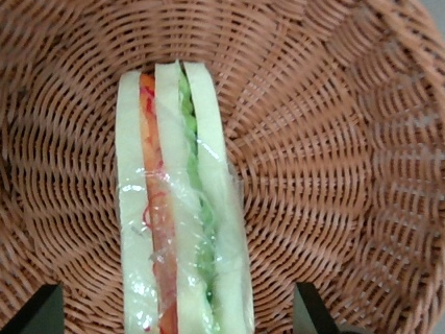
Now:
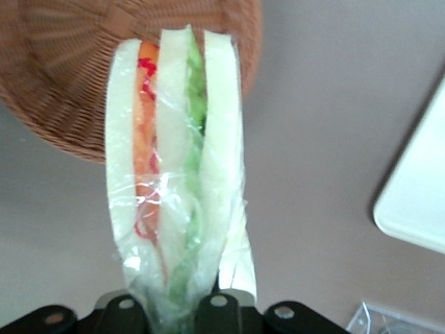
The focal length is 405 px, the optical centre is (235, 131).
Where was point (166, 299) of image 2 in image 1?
out of view
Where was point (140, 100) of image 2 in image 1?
moved
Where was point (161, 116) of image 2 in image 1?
moved
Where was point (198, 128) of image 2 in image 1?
moved
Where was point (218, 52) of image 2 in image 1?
moved
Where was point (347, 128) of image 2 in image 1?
out of view
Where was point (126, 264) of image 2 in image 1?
moved
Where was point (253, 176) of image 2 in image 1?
out of view
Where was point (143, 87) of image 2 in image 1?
moved
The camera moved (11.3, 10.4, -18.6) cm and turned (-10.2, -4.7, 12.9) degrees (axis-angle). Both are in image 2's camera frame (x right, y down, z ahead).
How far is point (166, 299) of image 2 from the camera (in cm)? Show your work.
In image 1: out of view, so can't triangulate
Depth by eye: about 12.2 cm
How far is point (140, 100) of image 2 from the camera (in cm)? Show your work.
In image 1: it moved, so can't triangulate
Depth by eye: about 13.6 cm
